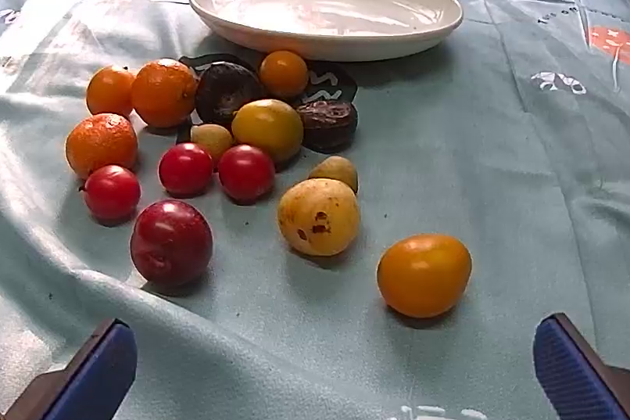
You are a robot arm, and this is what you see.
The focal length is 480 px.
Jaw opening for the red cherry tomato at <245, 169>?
Approximately 31 millimetres.
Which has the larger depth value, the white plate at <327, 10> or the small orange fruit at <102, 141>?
The white plate.
